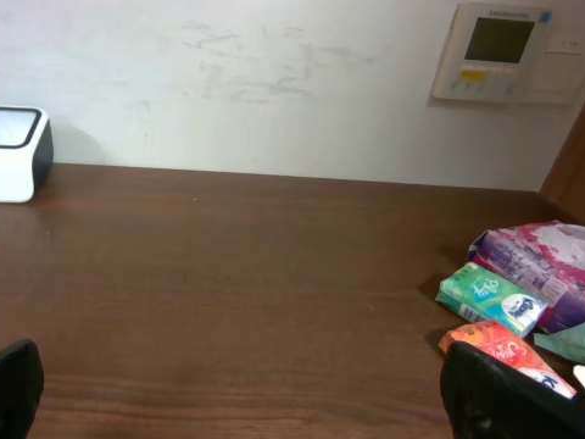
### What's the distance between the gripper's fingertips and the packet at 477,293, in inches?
14.2

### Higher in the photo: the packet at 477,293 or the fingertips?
the packet at 477,293

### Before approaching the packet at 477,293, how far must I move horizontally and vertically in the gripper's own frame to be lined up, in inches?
right by 8.9, down by 5.8

